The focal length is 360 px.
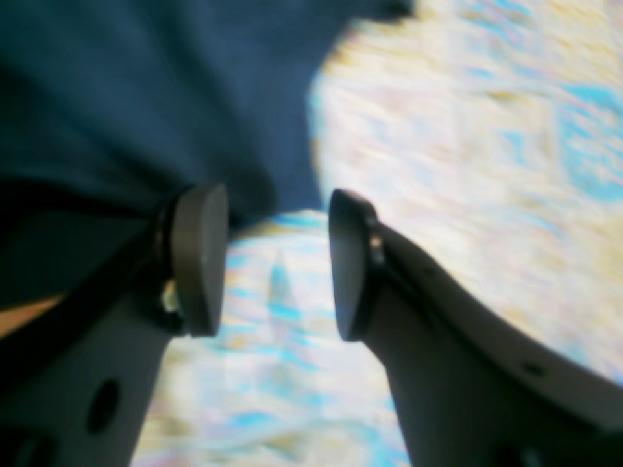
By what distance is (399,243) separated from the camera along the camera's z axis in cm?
8.8

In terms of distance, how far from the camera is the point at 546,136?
10.03 inches

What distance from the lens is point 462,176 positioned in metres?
0.228

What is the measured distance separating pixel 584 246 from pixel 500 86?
0.407 ft

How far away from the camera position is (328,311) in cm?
19.2

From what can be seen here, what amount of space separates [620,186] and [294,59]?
253 millimetres

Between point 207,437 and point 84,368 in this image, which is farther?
point 207,437

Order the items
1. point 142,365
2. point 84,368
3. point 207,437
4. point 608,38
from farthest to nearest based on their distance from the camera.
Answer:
1. point 608,38
2. point 207,437
3. point 142,365
4. point 84,368

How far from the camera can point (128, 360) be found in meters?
0.071

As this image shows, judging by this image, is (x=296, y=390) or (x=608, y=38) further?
(x=608, y=38)

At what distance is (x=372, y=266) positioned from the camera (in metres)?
0.084

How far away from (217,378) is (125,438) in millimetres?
98

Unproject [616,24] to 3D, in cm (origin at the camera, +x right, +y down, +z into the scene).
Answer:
(22.4, -15.4, 28.7)

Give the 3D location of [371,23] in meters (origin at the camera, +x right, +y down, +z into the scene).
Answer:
(0.033, -0.120, 0.208)

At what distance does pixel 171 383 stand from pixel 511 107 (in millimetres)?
259

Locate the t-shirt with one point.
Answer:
(83,84)

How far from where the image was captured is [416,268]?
0.080 metres

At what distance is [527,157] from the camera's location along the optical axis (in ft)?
0.813
